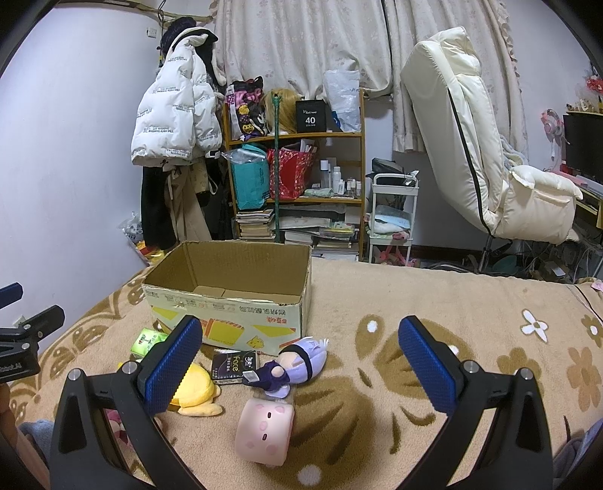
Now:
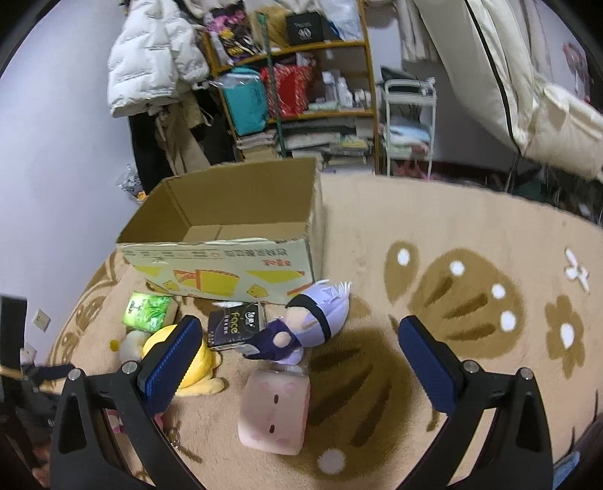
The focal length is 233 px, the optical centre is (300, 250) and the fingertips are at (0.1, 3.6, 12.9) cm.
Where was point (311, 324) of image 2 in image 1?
[299, 362]
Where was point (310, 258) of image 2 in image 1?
[301, 319]
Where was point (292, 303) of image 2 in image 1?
[284, 350]
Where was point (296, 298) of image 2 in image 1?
[287, 347]
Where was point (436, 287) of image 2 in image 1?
[397, 348]
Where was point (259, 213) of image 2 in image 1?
[259, 283]
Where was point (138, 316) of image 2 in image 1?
[148, 348]
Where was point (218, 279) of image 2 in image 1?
[226, 329]
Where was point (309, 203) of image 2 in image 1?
[303, 281]
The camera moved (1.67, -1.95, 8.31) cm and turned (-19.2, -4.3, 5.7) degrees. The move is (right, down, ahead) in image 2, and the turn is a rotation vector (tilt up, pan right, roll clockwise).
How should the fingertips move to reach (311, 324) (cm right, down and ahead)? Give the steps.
In image 1: (299, 362)
Lens distortion: too large to triangulate
Depth by eye: about 17.9 cm
Right of the camera: about 0.8 cm
Down from the camera: about 5.9 cm
Offset = (right, down, depth) - fingertips = (0.8, 5.9, 17.9) - (0.1, 3.6, 12.9) = (0.7, 2.3, 5.0) cm
Would the fingertips close on that exact spot? no
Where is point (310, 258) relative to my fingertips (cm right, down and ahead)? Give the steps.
In image 1: (301, 319)
Lens distortion: too large to triangulate
Depth by eye: about 20.1 cm
Right of the camera = (x - centre x) * depth / focal length = (310 - 300) * 20.1 / 233 = 0.9 cm
Down from the camera = (y - centre y) * depth / focal length = (258 - 250) * 20.1 / 233 = 0.7 cm
Offset = (right, down, depth) - fingertips = (0.9, 0.7, 20.1) - (0.1, 3.6, 12.9) = (0.8, -2.9, 7.2) cm
Would the fingertips close on that exact spot? no
